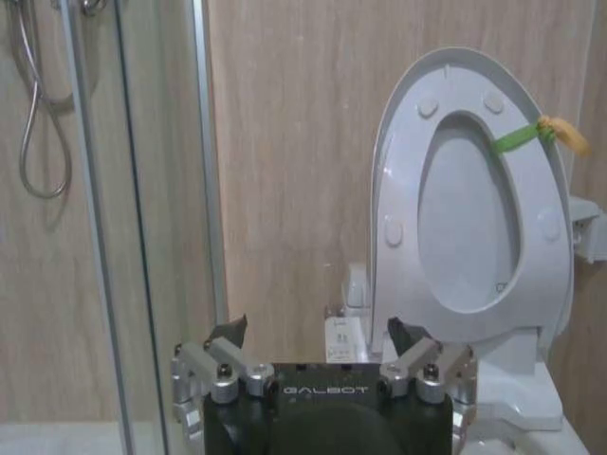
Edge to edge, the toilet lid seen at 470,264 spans 372 millimetres.
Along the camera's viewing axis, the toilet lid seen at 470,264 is 654 millimetres out.
